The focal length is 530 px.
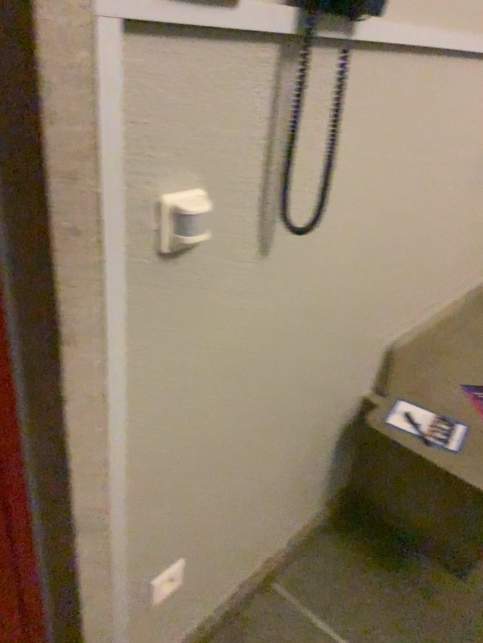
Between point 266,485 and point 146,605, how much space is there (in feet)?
1.29

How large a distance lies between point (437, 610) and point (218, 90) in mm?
1505

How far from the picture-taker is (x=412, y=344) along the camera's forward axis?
68.1 inches

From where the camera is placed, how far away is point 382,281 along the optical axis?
1.39m

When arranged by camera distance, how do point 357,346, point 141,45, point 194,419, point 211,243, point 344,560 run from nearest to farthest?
point 141,45
point 211,243
point 194,419
point 357,346
point 344,560

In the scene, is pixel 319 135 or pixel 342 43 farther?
pixel 319 135

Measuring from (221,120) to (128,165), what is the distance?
6.5 inches

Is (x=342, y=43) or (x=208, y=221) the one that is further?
(x=342, y=43)

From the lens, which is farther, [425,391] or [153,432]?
[425,391]

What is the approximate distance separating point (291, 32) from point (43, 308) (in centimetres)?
52

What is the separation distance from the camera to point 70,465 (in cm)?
76

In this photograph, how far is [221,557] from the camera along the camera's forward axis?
132 cm

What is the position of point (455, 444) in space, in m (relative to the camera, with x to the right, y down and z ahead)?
(0.58, 0.35, 1.44)

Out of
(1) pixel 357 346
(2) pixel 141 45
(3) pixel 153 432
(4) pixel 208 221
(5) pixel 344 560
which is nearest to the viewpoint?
(2) pixel 141 45

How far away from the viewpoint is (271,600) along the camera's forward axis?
1489 millimetres

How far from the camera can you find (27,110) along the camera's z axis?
1.78ft

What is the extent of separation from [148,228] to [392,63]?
0.63m

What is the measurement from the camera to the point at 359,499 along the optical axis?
179 cm

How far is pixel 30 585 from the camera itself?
89 centimetres

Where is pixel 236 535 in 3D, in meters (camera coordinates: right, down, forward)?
(-0.01, 0.55, 1.34)

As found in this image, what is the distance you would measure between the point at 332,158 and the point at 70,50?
58 centimetres

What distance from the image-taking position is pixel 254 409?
1.15 meters

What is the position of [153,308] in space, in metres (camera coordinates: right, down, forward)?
(-0.13, -0.01, 0.80)
